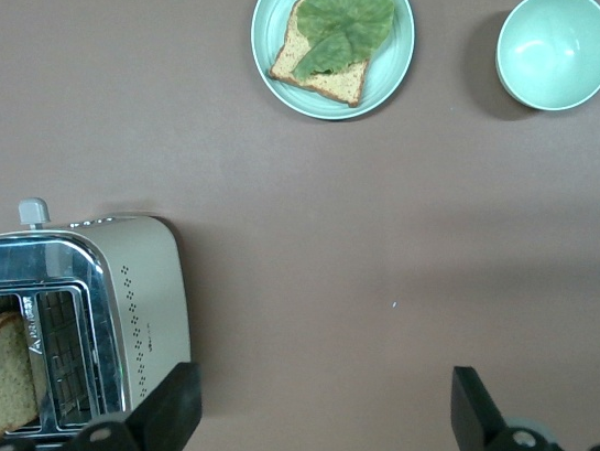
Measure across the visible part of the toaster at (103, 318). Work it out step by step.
Physical span ≈ 17.5 cm
Edge pixels: (24, 323), (187, 313)
Span in pixels = √((187 − 24)² + (323 − 313)²) = 163 px
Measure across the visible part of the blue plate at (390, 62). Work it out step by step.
Physical span ≈ 20.0 cm
Edge pixels: (251, 39), (414, 39)
Span in pixels = 414 − 251 = 163 px
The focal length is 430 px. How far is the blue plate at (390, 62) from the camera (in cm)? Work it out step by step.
Depth = focal length × physical span ÷ span in pixels = 430 × 20.0 ÷ 163 = 52.8 cm
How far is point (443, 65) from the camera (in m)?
0.54
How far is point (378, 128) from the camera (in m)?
0.55
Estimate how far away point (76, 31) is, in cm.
54.1
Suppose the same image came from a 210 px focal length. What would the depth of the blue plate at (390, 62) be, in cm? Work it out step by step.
Depth = focal length × physical span ÷ span in pixels = 210 × 20.0 ÷ 163 = 25.8 cm
